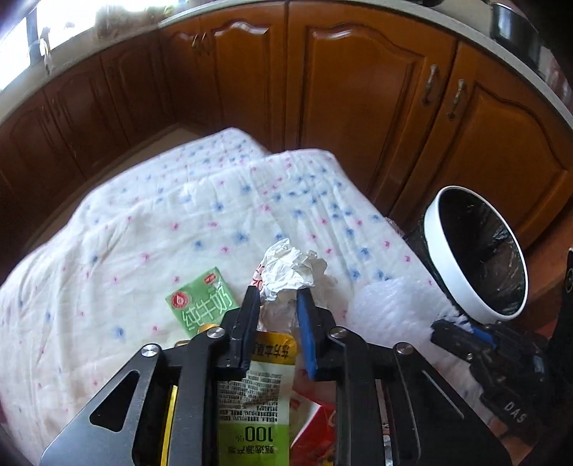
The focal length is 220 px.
So is the point at x=366, y=144 further from the camera than 0.4 meters, would you say? yep
So is the point at x=191, y=351 further from the camera than 0.1 meters, would you say? nope
So is the point at x=303, y=88 further from the camera than 0.3 meters, would you say? yep
So is the point at x=332, y=375 further from the camera than 0.03 meters, would you say? yep
